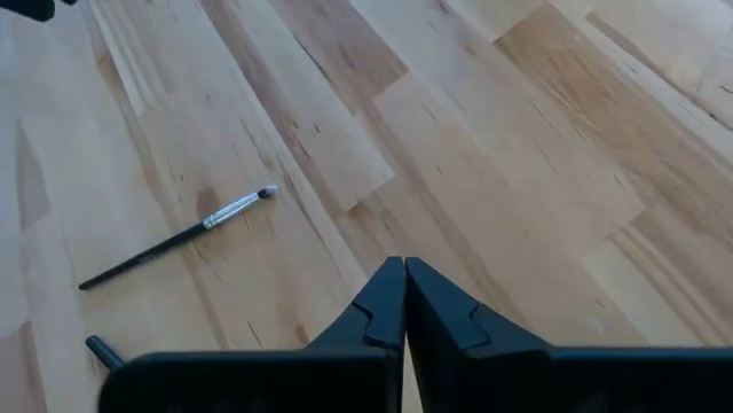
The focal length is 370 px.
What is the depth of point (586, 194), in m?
0.18
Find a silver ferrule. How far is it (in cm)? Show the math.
Position in the image: (247, 201)
Endpoints: (204, 225), (257, 195)
Size in pixels = sqrt((257 - 204)^2 + (225 - 195)^2) = 61 px
True size: about 4.0 cm
Distance from the camera = focal length * true size / size in pixels = 370 * 4.0 / 61 = 24.3 cm
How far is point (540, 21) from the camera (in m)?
0.21
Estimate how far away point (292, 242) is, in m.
0.21
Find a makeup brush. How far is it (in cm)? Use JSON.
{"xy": [212, 221], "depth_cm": 23.4}
